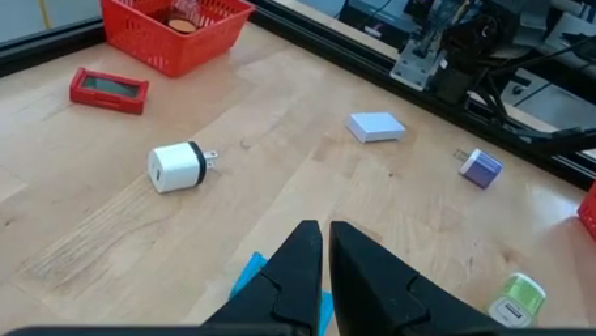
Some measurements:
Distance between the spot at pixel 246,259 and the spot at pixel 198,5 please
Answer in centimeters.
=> 34.2 centimeters.
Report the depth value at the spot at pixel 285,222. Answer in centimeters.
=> 33.4 centimeters.
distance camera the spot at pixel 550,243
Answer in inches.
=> 17.1 inches.
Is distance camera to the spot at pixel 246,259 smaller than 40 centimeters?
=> Yes.
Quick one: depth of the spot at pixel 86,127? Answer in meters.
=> 0.338 meters.
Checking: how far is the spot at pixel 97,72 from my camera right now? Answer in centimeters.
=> 37.5 centimeters.
